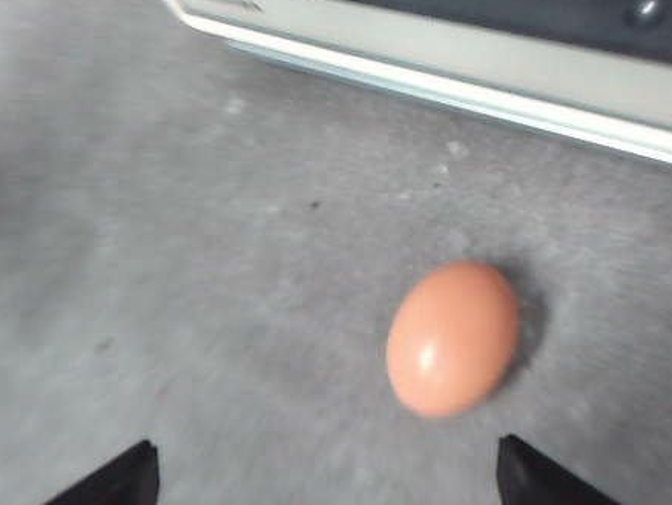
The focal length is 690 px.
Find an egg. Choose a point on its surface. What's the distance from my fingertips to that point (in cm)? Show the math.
Where the fingertips would meet: at (332, 460), depth ~ 12.3 cm
Egg: at (451, 336), depth ~ 24.0 cm
Forward = object depth - fingertip depth = 24.0 - 12.3 = 11.7 cm
Right of the fingertips ~ 4.2 cm
Down from the fingertips ~ -1.5 cm
Total distance = sqrt(forward**2 + right**2 + down**2) = sqrt(11.7**2 + 4.2**2 + (-1.5)**2) = 12.5 cm
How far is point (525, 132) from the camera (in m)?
0.295
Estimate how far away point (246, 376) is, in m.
0.303
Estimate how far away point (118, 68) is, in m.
0.401
